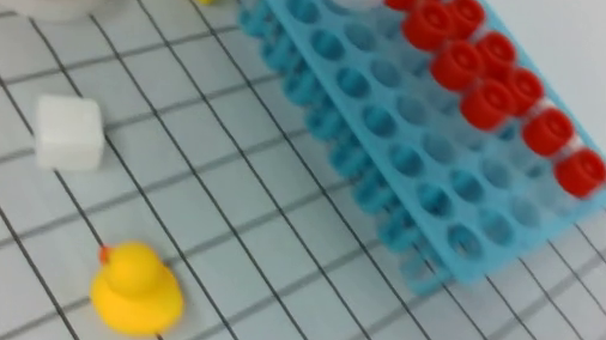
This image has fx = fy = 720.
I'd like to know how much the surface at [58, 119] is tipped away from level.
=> 3°
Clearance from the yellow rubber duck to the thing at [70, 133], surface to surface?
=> 6.5 cm
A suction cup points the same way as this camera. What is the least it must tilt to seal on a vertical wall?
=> 47°
